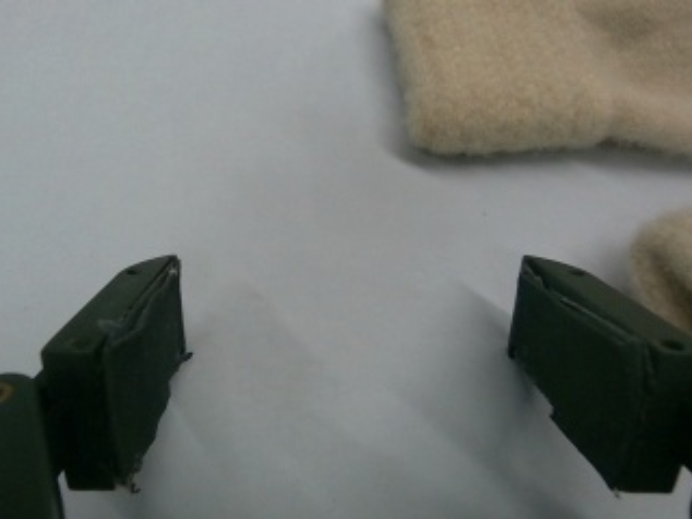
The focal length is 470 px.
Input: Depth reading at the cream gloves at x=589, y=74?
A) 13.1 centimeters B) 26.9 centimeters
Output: A
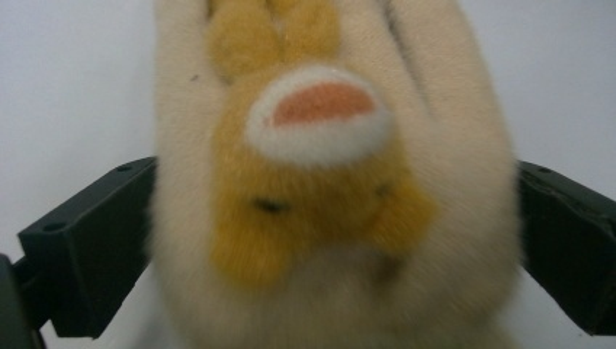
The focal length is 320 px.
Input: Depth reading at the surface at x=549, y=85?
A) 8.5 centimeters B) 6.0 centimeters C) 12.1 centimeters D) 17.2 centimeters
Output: C
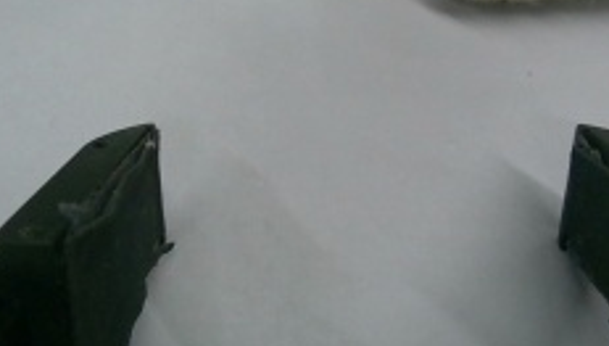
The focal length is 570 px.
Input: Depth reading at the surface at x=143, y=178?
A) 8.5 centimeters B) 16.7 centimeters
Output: A
